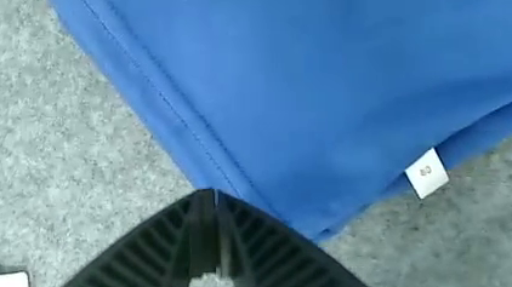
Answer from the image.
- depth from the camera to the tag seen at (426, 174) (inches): 9.0
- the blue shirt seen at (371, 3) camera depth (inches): 8.5
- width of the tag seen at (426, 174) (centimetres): 1.5
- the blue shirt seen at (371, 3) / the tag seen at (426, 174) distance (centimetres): 7.5
